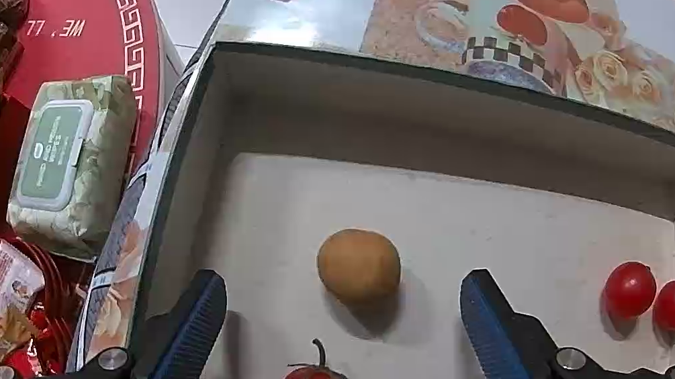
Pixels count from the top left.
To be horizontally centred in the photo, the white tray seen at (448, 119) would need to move left.
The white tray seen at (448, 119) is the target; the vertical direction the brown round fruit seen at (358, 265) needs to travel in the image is up.
